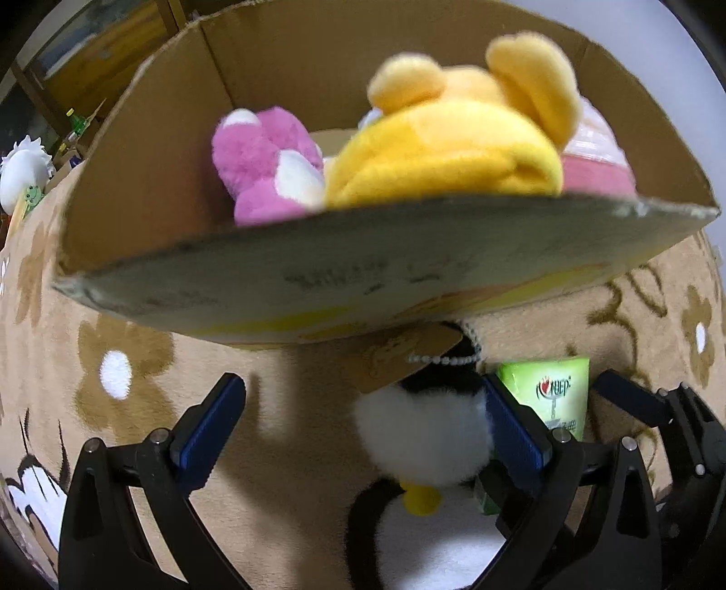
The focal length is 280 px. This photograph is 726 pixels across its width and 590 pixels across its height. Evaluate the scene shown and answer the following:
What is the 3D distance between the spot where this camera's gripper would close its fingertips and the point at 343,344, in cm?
1.4

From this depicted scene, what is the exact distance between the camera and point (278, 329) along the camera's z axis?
8.4cm

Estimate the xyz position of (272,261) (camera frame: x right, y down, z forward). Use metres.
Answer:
(-0.011, -0.005, 0.035)

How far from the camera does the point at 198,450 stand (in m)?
0.065

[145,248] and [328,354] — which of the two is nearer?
[145,248]

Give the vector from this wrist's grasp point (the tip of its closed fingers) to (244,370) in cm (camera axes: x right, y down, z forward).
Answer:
(-5.9, 0.3, 0.1)

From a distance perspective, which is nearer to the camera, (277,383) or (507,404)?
(507,404)

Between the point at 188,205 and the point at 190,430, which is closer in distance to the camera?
the point at 190,430

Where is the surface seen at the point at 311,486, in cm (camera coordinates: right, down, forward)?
(-2.4, 9.4, 11.4)

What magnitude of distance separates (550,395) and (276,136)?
164 mm

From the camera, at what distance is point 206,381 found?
129 millimetres

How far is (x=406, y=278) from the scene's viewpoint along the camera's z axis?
52 millimetres

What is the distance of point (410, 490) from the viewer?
0.110m

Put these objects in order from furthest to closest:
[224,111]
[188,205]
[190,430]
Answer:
[224,111] > [188,205] > [190,430]

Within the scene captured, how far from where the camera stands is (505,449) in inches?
2.96

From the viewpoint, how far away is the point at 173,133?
0.239ft

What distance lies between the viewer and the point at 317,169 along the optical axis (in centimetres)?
11.6

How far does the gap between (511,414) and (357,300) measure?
6.5cm

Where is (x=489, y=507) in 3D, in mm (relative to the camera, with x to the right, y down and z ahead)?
(58, 95, 89)

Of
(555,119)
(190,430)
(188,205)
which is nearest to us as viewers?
(555,119)

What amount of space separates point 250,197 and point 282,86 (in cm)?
9.0

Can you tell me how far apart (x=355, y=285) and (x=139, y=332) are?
0.539 ft

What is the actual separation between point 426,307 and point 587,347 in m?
0.127

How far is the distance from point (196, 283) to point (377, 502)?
132 mm

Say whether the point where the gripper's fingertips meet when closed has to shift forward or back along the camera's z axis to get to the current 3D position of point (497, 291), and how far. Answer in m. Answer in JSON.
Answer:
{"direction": "back", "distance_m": 0.050}

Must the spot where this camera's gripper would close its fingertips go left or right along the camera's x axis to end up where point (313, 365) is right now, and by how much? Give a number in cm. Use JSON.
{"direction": "left", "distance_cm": 2.2}

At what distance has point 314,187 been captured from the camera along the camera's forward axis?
0.330ft
